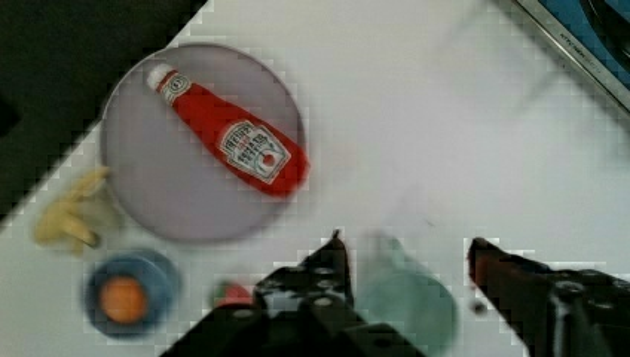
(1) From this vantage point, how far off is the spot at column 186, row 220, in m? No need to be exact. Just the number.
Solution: 0.53
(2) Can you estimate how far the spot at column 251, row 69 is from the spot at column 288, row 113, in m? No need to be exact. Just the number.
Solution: 0.07
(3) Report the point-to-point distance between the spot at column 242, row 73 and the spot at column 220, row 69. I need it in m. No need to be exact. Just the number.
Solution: 0.03
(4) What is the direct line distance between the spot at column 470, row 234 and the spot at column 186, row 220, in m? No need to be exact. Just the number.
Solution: 0.33
